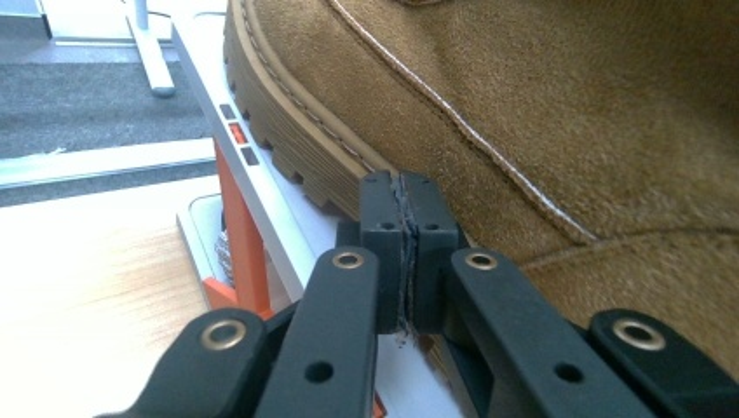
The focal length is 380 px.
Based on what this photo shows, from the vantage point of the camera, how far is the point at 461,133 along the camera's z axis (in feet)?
0.366

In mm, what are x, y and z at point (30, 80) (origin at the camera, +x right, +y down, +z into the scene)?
(-971, -368, 1077)

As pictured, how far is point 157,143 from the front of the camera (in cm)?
110.9

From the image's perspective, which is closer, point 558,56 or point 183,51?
point 558,56

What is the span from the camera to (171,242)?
29.4 cm

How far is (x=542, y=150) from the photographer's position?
99mm

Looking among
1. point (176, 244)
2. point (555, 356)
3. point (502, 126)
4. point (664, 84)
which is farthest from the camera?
point (176, 244)

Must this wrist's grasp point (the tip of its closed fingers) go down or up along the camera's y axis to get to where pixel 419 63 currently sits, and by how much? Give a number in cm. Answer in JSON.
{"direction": "up", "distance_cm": 4.7}

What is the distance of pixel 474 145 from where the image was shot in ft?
0.358

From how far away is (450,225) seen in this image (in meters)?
0.085

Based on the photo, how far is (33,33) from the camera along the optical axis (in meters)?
1.169

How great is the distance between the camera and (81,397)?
21.8 centimetres

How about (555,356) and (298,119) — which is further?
(298,119)

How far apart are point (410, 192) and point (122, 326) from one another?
0.242 metres

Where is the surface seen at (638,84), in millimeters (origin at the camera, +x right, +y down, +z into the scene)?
(62, -29, 86)

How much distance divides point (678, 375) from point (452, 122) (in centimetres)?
8.0

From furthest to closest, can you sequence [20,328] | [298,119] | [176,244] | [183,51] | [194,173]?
[194,173] → [176,244] → [20,328] → [183,51] → [298,119]

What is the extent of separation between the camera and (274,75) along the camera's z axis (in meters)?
0.145

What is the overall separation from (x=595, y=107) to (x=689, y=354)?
0.196 ft

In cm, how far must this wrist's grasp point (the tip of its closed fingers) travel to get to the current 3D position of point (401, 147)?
2.3

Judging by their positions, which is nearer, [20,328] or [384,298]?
[384,298]

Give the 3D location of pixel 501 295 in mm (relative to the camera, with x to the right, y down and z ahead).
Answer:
(23, 15, 66)

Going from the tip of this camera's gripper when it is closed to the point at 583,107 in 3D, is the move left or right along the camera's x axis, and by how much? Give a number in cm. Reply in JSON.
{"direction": "right", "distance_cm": 4.3}

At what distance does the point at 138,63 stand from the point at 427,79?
4.847 ft

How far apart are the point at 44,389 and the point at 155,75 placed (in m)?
1.253

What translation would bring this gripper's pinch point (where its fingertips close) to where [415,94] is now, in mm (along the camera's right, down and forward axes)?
(5, -38, 7)

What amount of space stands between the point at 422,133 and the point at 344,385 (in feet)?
0.288
